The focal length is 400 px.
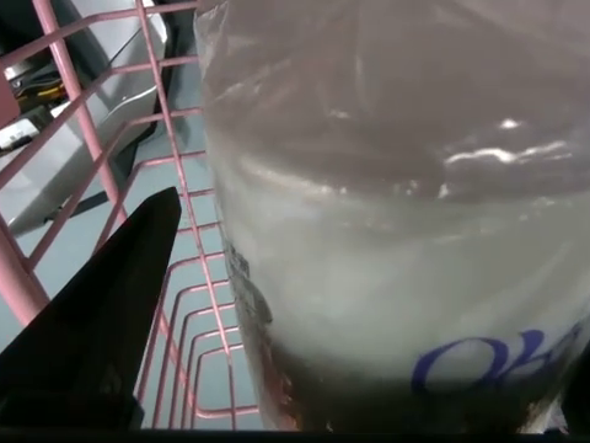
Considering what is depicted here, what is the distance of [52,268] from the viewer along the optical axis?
74.8 cm

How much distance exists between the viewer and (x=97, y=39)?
550 mm

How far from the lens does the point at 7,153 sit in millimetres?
592

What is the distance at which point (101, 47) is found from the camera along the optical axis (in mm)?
555

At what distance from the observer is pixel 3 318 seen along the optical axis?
0.79 metres

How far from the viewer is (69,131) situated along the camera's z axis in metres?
0.57

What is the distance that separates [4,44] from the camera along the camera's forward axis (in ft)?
1.69

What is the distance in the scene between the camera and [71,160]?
1.957 feet

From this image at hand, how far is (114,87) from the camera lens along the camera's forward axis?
58.8 cm
